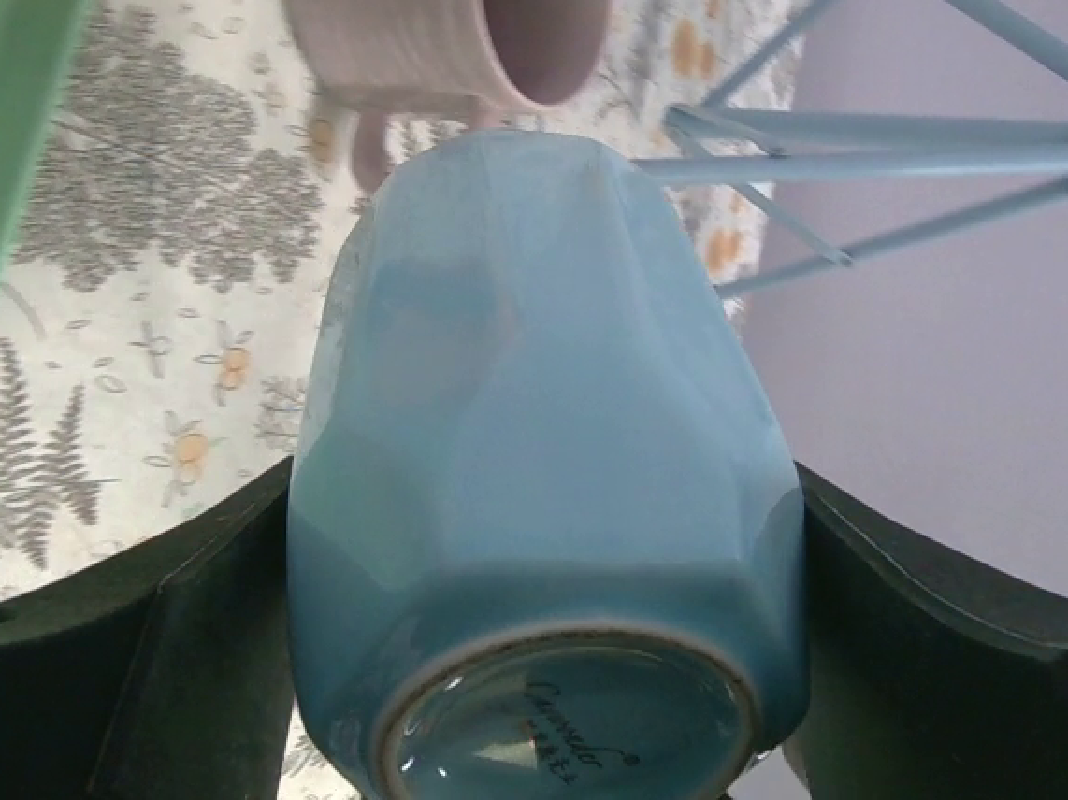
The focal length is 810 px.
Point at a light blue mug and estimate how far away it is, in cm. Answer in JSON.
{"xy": [550, 645], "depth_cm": 8.6}
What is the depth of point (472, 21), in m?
0.260
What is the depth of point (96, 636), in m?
0.068
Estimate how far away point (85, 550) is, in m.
0.271
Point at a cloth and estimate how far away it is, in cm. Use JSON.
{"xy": [131, 402], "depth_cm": 27.4}
